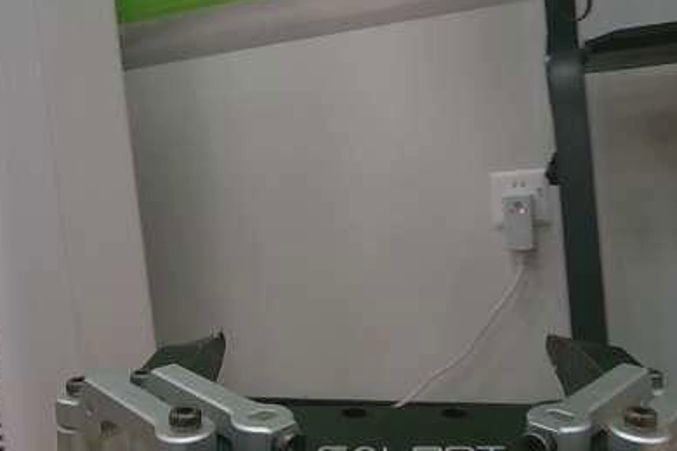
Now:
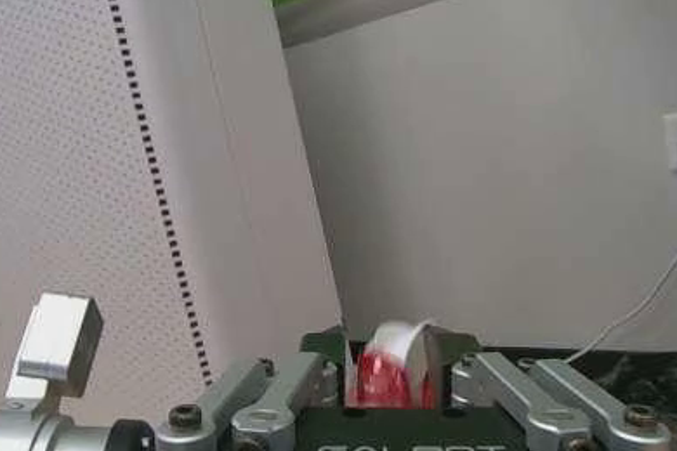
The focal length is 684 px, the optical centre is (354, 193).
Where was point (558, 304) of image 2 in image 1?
[381, 355]
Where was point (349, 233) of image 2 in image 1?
[167, 275]
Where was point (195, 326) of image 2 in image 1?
out of view
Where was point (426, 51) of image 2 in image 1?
[269, 90]
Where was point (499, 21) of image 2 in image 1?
[345, 69]
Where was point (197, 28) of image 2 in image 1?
[30, 20]
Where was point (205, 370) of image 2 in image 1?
out of view
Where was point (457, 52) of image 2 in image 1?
[301, 95]
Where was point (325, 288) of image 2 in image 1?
[142, 327]
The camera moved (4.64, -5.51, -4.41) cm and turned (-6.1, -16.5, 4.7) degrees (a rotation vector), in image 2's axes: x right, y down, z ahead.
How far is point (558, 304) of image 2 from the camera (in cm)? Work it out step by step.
Same point in image 1: (381, 355)
Lens distortion: small
Corrected for the turn = (381, 355) rotated by (6.1, 16.5, -4.7) degrees = (595, 275)
Parallax in x = 595 − 558 = 37 px
Pixels from centre = 595 − 354 = 241 px
Depth = (focal length × move right − pixels from centre × move ahead) / parallax = (684 × 4.64 − 241 × (-4.41)) / 37 = (3173.76 − (-1062.81)) / 37 = 4236.57 / 37 = 114.5 cm
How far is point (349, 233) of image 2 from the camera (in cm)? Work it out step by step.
Same point in image 1: (167, 275)
Lens distortion: small
Corrected for the turn = (167, 275) rotated by (6.1, 16.5, -4.7) degrees = (373, 206)
Parallax in y = 206 − 233 = -27 px
Pixels from centre = 206 − 193 = 13 px
Depth = (focal length × move down − pixels from centre × move ahead) / parallax = (684 × (-5.51) − 13 × (-4.41)) / (-27) = (-3768.84 − (-57.33)) / (-27) = -3711.51 / (-27) = 137.5 cm
